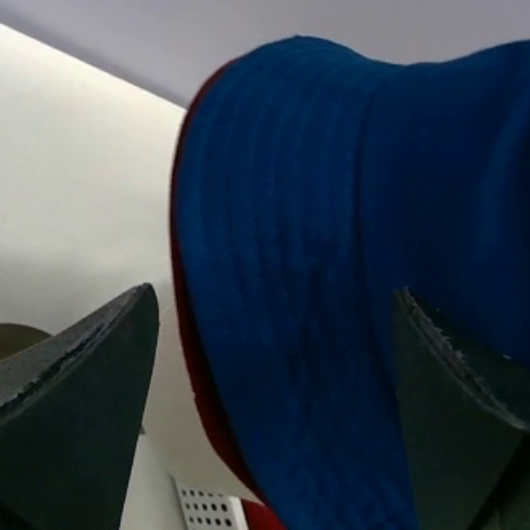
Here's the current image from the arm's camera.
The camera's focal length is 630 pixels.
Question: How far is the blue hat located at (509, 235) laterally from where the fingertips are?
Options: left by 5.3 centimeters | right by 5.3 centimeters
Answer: right by 5.3 centimeters

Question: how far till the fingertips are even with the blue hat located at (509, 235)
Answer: 0.7 centimeters

